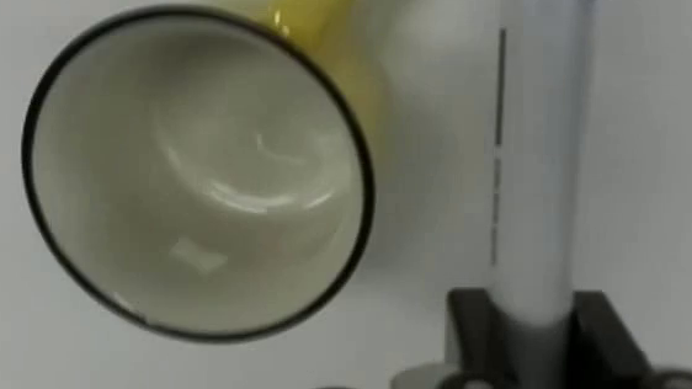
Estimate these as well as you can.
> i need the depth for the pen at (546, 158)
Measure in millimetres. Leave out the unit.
149
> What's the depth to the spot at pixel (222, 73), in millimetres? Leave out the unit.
311
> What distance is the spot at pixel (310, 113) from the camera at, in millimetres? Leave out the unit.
314
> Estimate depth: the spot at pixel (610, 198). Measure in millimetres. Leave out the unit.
315
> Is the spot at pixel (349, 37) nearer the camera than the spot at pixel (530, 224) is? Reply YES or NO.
NO
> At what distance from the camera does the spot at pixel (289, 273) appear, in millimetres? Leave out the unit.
280
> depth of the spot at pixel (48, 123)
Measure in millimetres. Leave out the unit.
248
